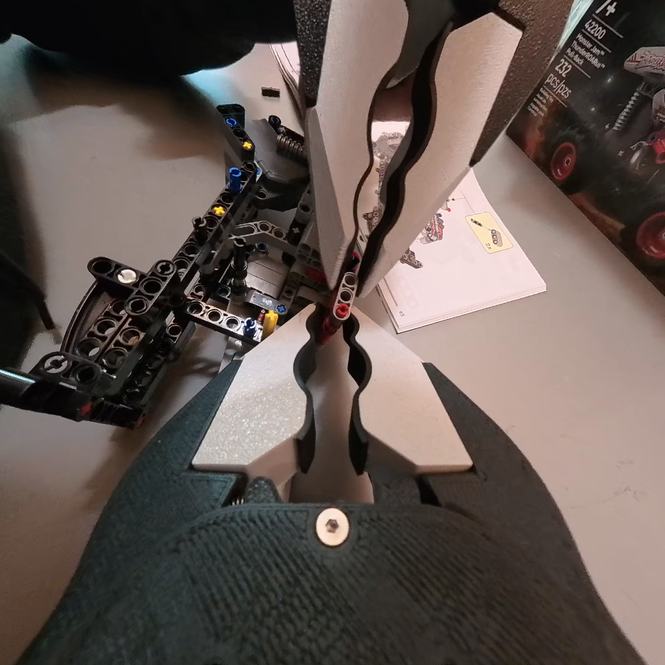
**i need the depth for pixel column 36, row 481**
From the viewpoint of this photo, pixel column 36, row 481 is 12.3 centimeters away.

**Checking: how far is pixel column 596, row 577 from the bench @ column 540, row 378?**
Straight-line distance, pixel column 596, row 577 to the bench @ column 540, row 378: 10.1 centimeters.

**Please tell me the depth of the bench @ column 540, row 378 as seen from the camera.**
The range from the camera to the bench @ column 540, row 378 is 17.9 centimeters.

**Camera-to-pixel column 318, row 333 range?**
In this image, the depth of pixel column 318, row 333 is roughly 13.1 centimeters.

